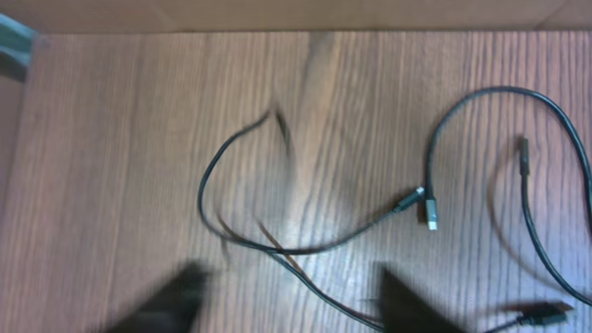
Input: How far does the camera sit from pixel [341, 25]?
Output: Roughly 12.6 inches
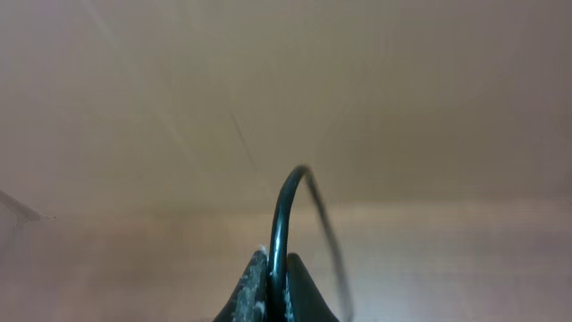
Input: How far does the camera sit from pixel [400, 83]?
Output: Roughly 18.0 inches
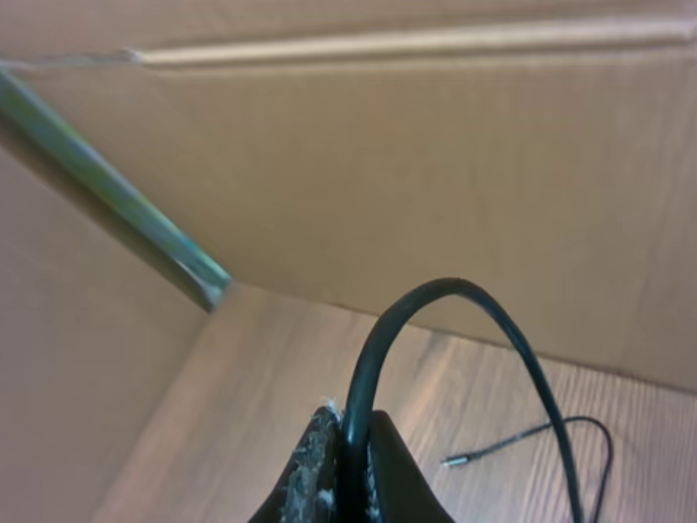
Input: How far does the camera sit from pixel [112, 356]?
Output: Roughly 26.1 inches
